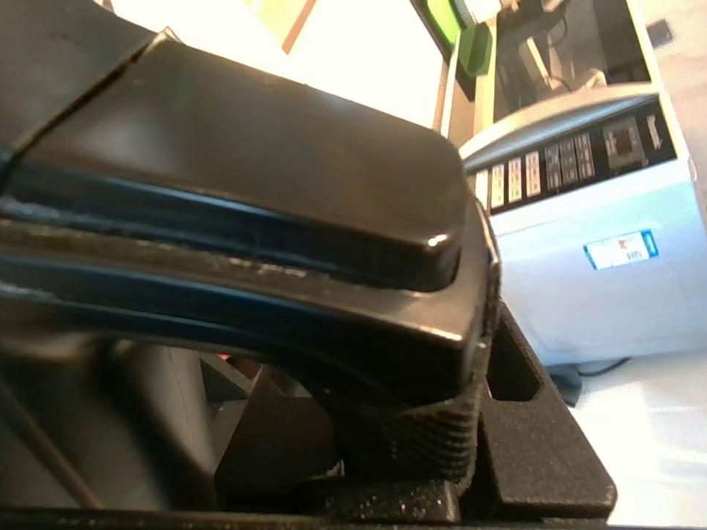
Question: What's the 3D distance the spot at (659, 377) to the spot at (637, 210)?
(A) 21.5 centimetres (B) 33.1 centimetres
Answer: B

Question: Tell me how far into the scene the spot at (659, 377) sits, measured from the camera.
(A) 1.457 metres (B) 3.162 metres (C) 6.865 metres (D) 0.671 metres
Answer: D

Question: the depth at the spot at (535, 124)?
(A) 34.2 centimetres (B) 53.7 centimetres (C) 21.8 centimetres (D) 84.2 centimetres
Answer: B

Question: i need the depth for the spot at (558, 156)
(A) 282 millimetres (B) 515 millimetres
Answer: B

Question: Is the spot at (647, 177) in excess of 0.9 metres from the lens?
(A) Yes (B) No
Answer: B

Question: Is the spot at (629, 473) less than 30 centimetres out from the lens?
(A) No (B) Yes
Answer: A

